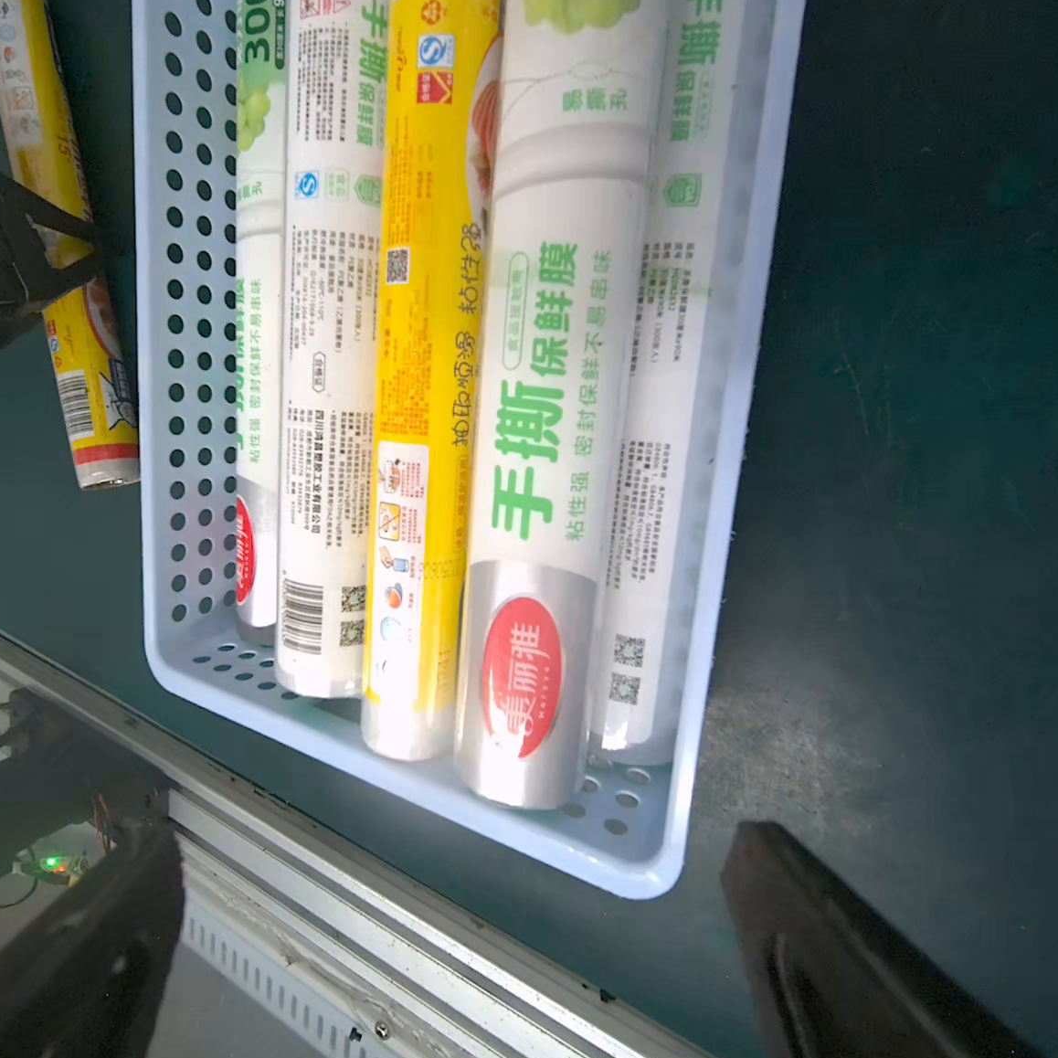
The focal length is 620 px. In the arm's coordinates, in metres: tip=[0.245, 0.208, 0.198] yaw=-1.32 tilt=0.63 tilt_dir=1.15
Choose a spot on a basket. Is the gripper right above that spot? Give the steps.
Basket: pixel (616, 837)
Spot straight below the gripper: (658, 642)
Gap right in the picture: about -0.007 m
Gap up in the picture: about -0.057 m
Picture right, in the arm's axes = (cos(yaw), sin(yaw)) = (cos(-1.32), sin(-1.32)) = (0.248, -0.969)
Picture up, in the arm's axes = (-sin(yaw), cos(yaw)) = (0.969, 0.248)
Move = gap right * picture right + gap up * picture up = -0.007 * (0.248, -0.969) + (-0.057) * (0.969, 0.248) = (-0.057, -0.007) m
Goal = tip + move = (0.245, 0.208) + (-0.057, -0.007) = (0.188, 0.201) m
Distance to move = sqrt((-0.057)^2 + (-0.007)^2) = 0.057 m
Lined up (within 0.02 m)? 0.057 >= 0.02, so no
